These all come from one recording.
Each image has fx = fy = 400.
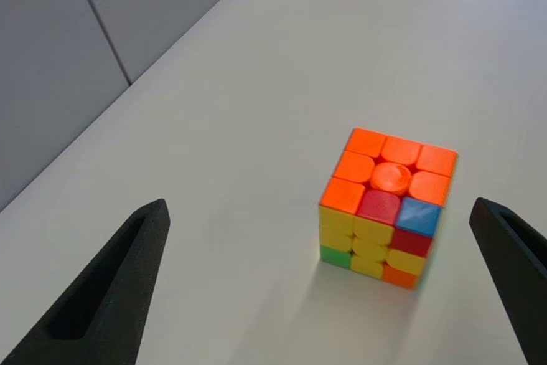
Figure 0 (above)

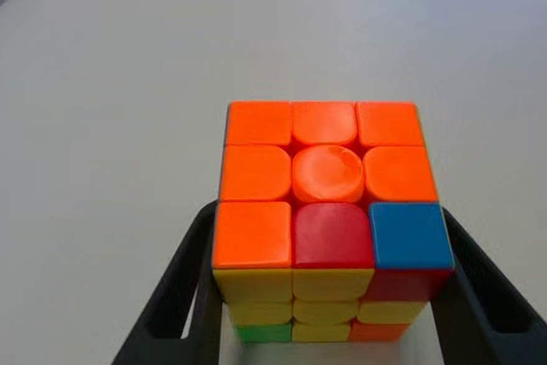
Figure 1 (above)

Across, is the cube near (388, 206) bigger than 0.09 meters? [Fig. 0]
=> No
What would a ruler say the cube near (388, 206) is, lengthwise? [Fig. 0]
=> I'd guess 0.077 meters.
